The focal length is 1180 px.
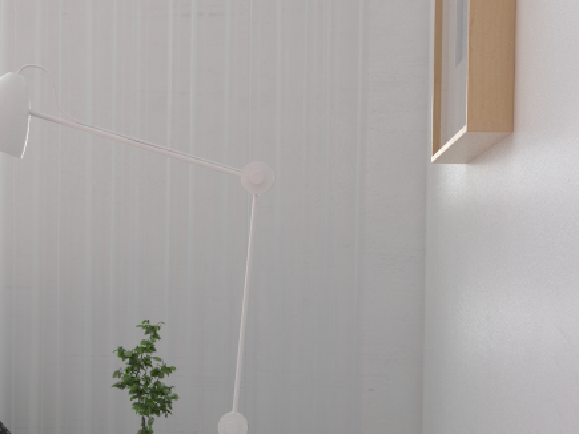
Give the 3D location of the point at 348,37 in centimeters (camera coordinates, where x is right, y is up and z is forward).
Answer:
(11, 35, 231)

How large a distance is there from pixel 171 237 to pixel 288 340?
1.01ft

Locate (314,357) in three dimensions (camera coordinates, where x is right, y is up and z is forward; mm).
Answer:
(49, -274, 2286)

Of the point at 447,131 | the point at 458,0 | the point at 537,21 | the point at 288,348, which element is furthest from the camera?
the point at 288,348

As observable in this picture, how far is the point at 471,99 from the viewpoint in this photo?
127 cm

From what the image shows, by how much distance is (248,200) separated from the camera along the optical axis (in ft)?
7.56

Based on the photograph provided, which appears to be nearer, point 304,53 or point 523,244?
point 523,244

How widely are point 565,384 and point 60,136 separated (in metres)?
1.57

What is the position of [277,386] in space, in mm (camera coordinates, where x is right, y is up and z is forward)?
(-23, -336, 2318)

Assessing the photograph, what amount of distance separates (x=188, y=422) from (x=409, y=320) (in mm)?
487

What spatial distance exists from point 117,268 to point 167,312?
130 millimetres

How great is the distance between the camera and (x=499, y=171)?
136cm

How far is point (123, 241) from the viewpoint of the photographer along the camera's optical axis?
2.31 metres

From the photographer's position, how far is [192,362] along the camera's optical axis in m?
2.32

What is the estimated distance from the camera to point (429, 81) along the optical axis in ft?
7.73

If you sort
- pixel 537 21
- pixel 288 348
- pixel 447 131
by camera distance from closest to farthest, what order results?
pixel 537 21 < pixel 447 131 < pixel 288 348

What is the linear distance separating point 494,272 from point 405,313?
3.27 ft

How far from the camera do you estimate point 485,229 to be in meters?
1.47

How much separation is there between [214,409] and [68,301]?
36 cm

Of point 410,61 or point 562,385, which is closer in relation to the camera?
point 562,385

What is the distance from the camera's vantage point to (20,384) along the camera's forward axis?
2.31 m

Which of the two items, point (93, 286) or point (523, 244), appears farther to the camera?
point (93, 286)

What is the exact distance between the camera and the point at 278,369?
232 centimetres
